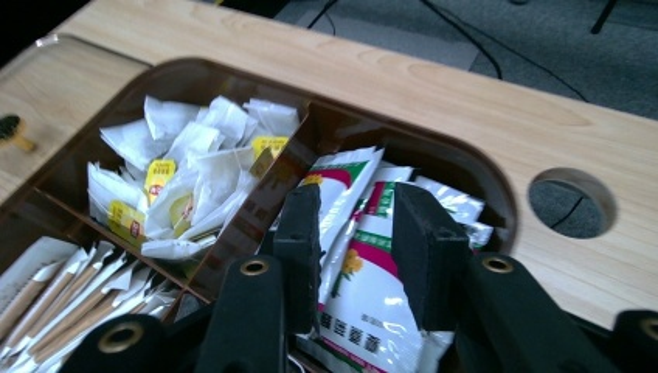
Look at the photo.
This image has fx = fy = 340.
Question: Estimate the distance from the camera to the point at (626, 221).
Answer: 20.0 cm or so.

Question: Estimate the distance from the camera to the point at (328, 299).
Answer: 16.6 cm or so.

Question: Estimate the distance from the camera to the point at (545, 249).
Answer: 19.9 cm or so.

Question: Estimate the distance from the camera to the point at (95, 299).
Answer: 17.9 cm or so.

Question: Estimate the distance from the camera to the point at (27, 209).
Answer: 20.0 cm or so.

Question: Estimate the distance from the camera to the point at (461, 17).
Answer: 130.4 cm or so.

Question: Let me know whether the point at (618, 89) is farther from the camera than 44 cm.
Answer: yes

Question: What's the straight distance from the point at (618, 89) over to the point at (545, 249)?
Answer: Close to 118.9 cm.

